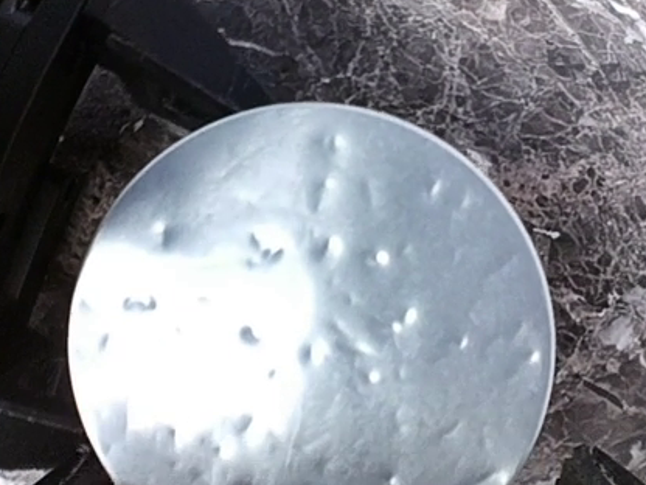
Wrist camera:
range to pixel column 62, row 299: 0.154m
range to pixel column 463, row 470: 0.078m
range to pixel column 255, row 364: 0.083m
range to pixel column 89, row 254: 0.087m
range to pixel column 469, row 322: 0.081m
